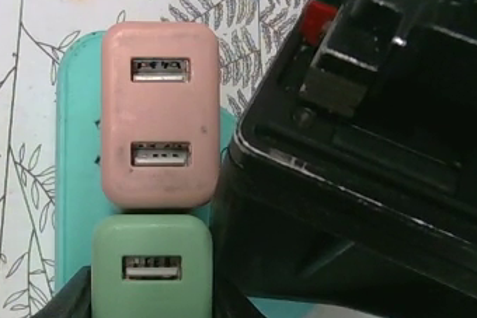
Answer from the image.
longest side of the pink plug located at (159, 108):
39 mm.
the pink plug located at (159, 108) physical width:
25 mm.
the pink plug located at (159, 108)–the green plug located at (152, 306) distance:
41 mm.
